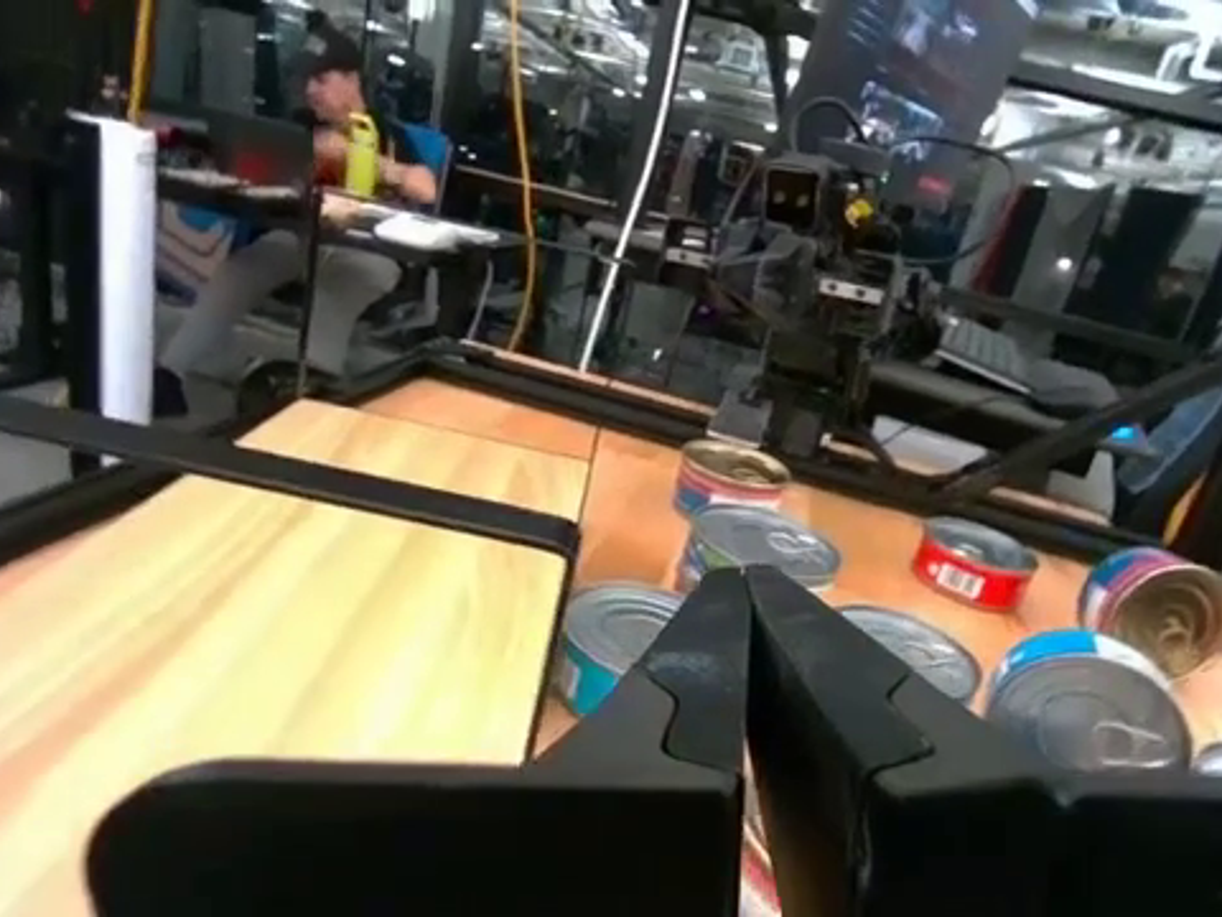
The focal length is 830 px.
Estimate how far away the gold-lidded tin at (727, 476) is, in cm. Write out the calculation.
Actual size ~ 8.9 cm
Opposite edges: (678, 476), (790, 476)
Size in the image = 790 - 678 = 112 px
Distance from the camera = focal length * actual size / size in the image = 830 * 8.9 / 112 = 66.0 cm
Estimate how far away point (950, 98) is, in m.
1.123
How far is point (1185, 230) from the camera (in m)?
2.623
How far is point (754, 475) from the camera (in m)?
0.625
